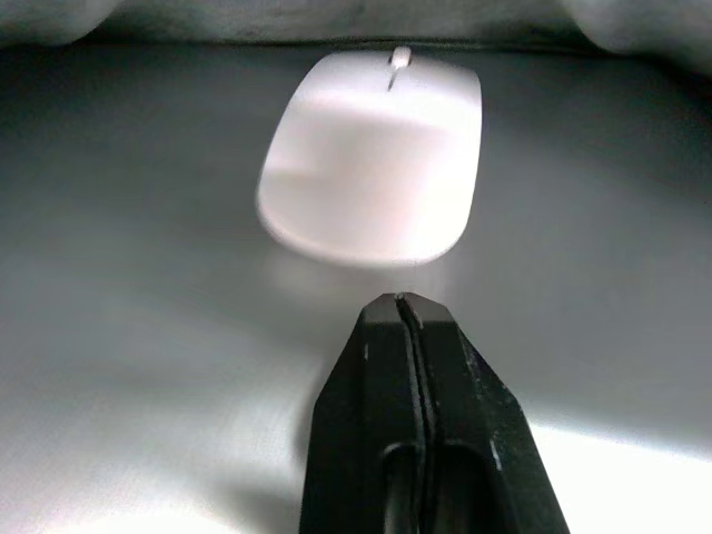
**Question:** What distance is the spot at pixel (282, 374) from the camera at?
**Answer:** 0.093 m

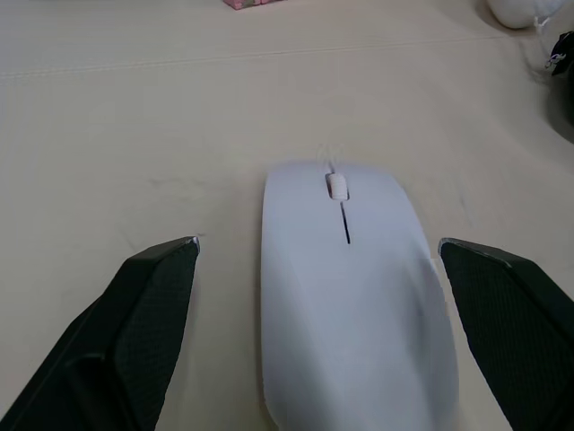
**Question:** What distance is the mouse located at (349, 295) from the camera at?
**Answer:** 0.099 m

